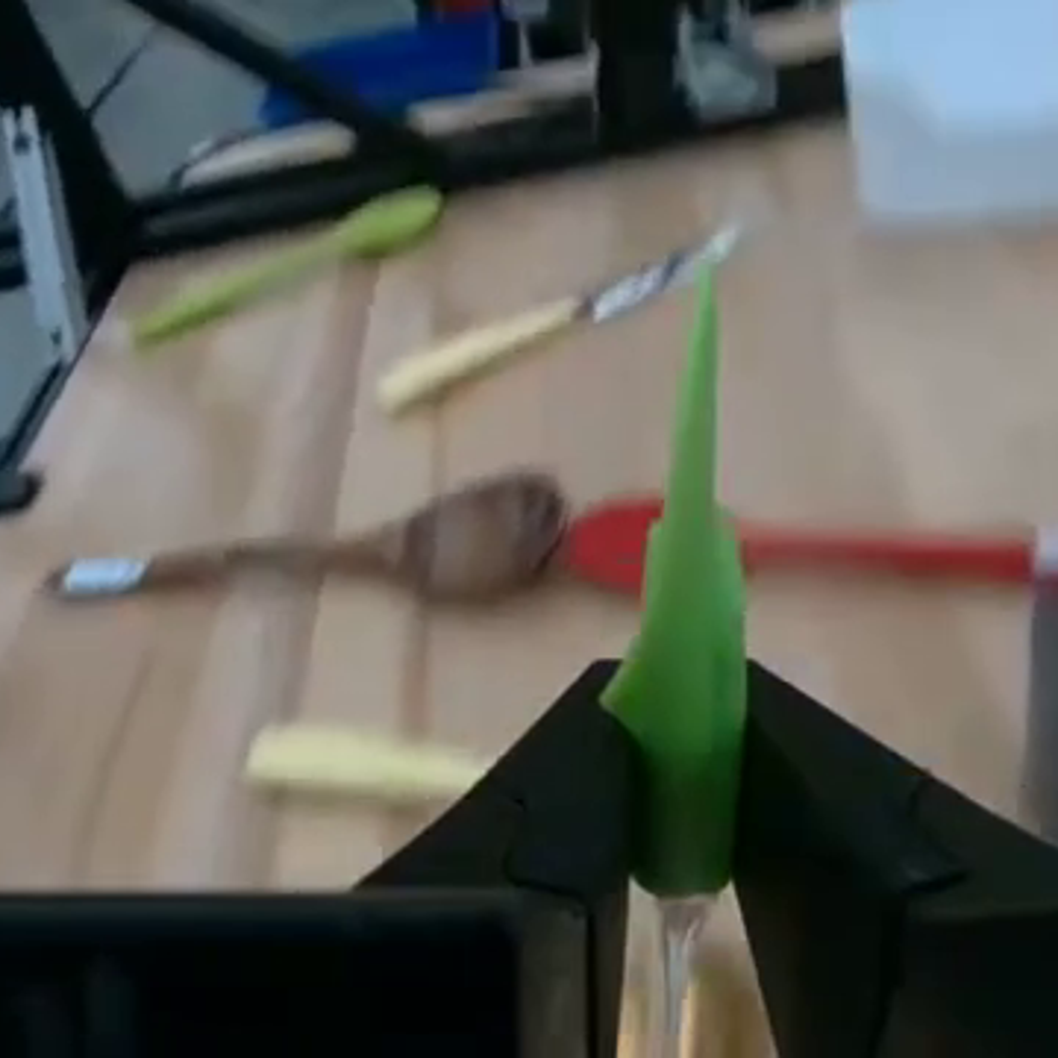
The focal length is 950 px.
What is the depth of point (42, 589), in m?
0.42
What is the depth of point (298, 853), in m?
0.31
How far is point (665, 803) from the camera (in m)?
0.09
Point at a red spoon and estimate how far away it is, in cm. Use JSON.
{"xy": [1044, 556], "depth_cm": 31.9}
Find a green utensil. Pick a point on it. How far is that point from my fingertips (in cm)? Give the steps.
Where the fingertips would meet: pixel (669, 696), depth ≈ 10.9 cm
Green utensil: pixel (389, 221), depth ≈ 58.1 cm
Ahead = object depth − fingertip depth = 58.1 − 10.9 = 47.2 cm
Right of the fingertips ≈ -12.5 cm
Down from the fingertips ≈ -21.0 cm
Distance = √(ahead² + right² + down²) = √(47.2² + (-12.5)² + (-21.0)²) = 53.2 cm
